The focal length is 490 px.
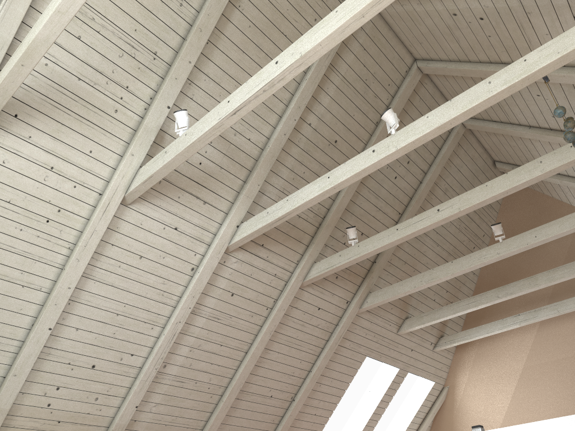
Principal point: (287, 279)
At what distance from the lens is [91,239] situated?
6.96 ft

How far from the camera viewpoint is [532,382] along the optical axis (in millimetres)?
4183

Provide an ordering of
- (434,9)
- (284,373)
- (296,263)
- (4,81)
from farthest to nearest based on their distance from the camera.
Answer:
(284,373) → (296,263) → (434,9) → (4,81)

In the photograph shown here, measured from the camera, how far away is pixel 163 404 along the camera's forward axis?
2763mm

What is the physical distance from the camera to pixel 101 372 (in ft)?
8.06

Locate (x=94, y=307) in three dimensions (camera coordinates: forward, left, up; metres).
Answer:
(2.30, 0.90, -0.13)

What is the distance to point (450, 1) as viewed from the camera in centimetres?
217

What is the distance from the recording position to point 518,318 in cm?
382

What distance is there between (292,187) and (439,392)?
2.82 m

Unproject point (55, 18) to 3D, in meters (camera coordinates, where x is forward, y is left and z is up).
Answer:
(1.41, 0.66, 0.75)

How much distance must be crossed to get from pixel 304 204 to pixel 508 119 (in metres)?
1.52

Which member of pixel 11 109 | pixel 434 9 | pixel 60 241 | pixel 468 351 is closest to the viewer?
pixel 11 109

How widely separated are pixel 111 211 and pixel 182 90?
0.61 m

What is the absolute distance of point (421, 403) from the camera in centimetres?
448

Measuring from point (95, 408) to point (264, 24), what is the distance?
2033 millimetres

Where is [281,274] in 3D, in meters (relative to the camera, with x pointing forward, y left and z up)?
(2.88, 0.03, 0.03)

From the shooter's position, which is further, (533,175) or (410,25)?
(410,25)

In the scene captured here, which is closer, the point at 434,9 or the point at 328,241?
the point at 434,9

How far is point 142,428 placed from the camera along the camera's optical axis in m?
2.74

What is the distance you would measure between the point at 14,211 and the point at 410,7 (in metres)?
2.01

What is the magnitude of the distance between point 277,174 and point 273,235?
34cm

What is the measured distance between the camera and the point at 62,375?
92.2 inches

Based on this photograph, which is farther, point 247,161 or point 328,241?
point 328,241
